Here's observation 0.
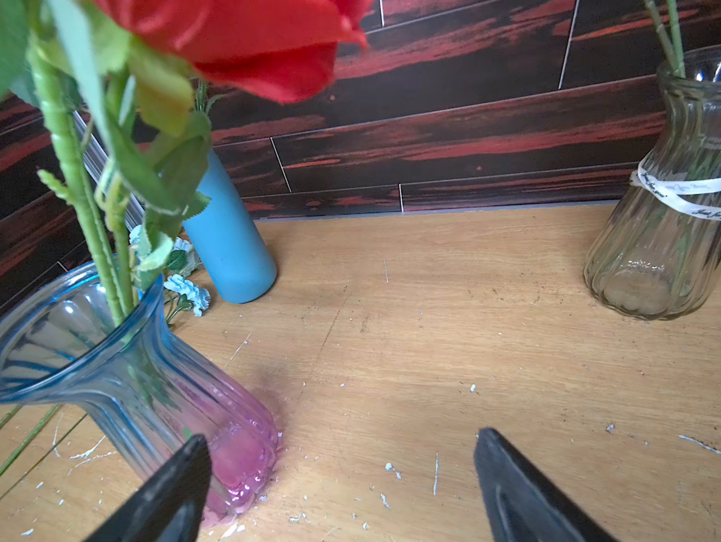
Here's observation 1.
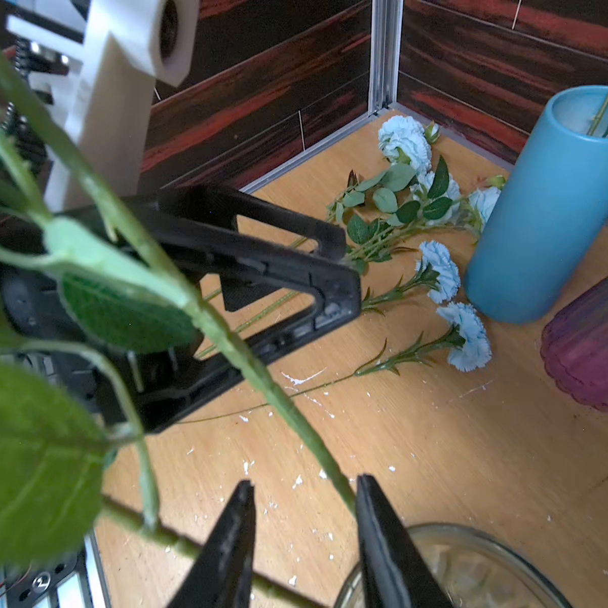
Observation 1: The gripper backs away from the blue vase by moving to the left.
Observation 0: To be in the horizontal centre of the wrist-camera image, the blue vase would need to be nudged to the right.
